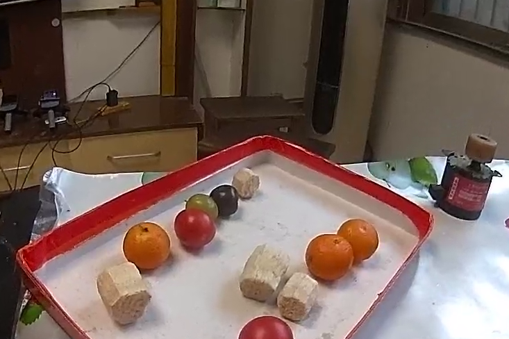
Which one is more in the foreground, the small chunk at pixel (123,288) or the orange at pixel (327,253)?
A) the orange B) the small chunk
B) the small chunk
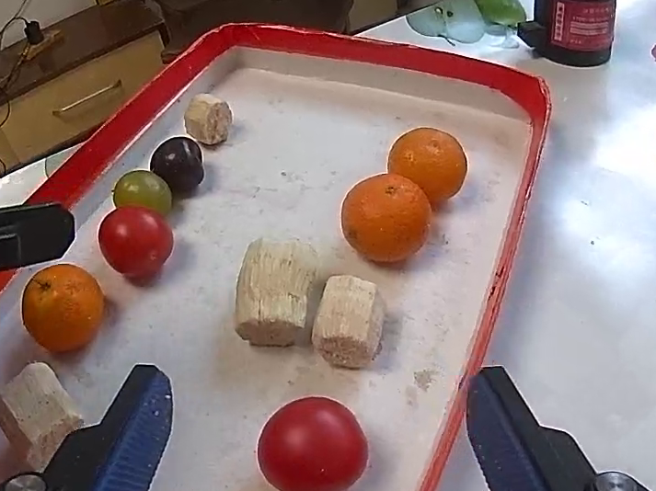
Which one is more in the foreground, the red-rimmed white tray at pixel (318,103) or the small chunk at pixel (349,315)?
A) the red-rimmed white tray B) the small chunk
B) the small chunk
